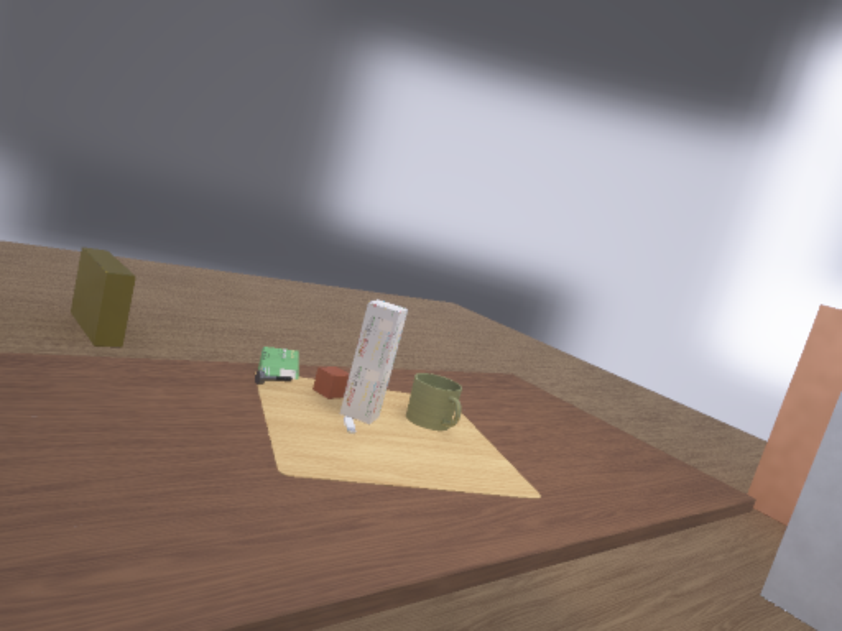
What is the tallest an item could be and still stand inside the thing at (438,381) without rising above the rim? Roughly 71 mm.
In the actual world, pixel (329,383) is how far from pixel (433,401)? Roughly 183 mm.
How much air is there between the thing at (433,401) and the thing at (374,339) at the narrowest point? Roughly 56 mm.
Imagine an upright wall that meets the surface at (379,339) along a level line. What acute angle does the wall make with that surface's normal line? Roughly 90 deg.
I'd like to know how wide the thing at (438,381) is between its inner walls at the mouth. Roughly 81 mm.
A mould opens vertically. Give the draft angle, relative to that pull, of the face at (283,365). Roughly 38 deg.
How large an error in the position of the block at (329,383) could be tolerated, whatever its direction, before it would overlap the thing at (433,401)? Roughly 109 mm.
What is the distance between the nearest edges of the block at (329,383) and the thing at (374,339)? Roughly 39 mm.
